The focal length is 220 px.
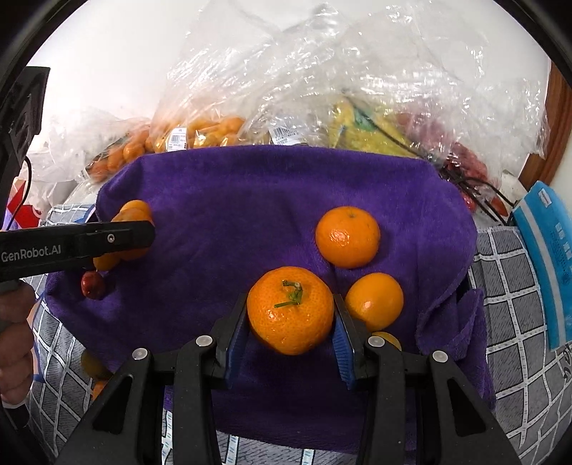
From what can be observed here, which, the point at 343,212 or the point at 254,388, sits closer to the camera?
the point at 254,388

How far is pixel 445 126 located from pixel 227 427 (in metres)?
0.283

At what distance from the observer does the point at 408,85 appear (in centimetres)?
14.3

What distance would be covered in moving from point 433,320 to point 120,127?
0.445 m

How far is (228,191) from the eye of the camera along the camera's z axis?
20.1 cm

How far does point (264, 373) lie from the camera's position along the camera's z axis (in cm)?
10.6

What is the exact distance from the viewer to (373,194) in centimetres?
17.9

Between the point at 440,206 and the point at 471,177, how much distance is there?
0.318 ft

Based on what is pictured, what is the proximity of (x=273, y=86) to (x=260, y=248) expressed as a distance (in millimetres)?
200

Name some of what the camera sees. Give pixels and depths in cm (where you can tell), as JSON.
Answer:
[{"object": "blue packet", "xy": [547, 258]}, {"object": "towel", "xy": [250, 200], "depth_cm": 19.0}, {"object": "small red fruit", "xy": [92, 284]}]

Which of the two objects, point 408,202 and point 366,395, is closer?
point 366,395

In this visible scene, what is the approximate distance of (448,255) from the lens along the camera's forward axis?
11.5 cm

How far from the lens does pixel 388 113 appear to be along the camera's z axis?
17.7cm

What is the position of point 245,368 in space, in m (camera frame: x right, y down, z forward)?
(-0.025, 0.070, 0.108)

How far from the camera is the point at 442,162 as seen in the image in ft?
0.560

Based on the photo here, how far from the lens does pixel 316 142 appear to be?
207 mm

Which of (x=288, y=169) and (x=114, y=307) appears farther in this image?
(x=288, y=169)

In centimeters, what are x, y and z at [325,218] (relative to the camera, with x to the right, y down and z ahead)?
(2.3, -1.7, 14.1)
